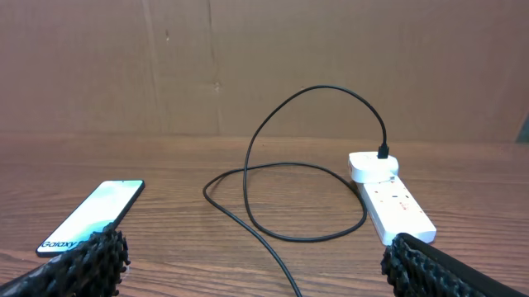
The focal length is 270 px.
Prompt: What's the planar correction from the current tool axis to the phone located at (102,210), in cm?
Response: left 23.4 centimeters; down 17.3 centimeters

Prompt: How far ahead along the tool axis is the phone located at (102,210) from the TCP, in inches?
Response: ~9.5 inches

